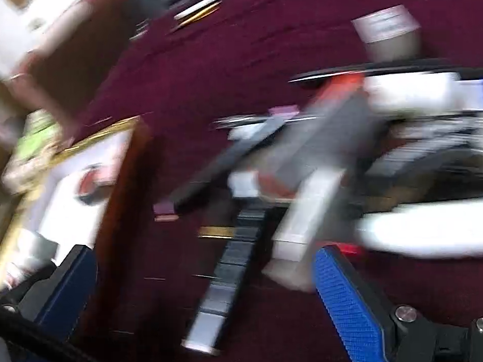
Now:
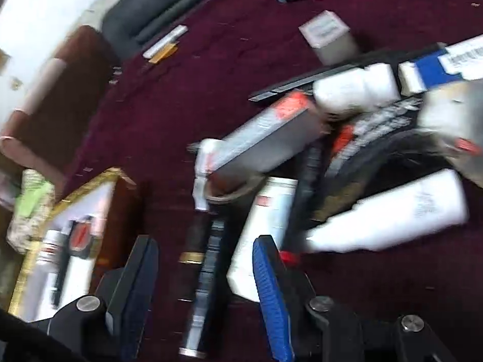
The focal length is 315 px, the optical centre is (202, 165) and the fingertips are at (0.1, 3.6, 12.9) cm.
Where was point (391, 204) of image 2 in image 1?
[441, 216]
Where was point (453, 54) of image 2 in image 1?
out of view
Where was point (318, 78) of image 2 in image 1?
[369, 73]
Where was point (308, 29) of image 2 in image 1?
[362, 22]
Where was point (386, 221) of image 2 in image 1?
[436, 231]
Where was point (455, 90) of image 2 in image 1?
out of view
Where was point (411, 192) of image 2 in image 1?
[465, 209]
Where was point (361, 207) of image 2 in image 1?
[409, 213]
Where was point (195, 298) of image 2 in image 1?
[212, 275]
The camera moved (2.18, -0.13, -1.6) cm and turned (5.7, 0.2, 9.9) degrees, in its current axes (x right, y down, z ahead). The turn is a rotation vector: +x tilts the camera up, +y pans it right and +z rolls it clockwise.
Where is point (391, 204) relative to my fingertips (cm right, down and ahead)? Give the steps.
Same point in image 1: (441, 216)
Lens distortion: too large to triangulate
Depth by eye ~ 13.1 cm
Right of the camera ~ 9.1 cm
Down from the camera ~ 1.9 cm
From the fingertips = (right, down, depth) - fingertips = (9.1, 1.9, 13.1) - (0.1, 3.6, 12.9) = (9.0, -1.7, 0.2) cm
Between the fingers? no
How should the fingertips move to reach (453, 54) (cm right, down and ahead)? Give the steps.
Same point in image 1: out of view, so can't triangulate
Depth by eye ~ 13.3 cm
Right of the camera ~ 14.8 cm
Down from the camera ~ -6.6 cm
From the fingertips = (right, down, depth) - fingertips = (14.8, -6.6, 13.3) - (0.1, 3.6, 12.9) = (14.7, -10.2, 0.4) cm
Between the fingers? no
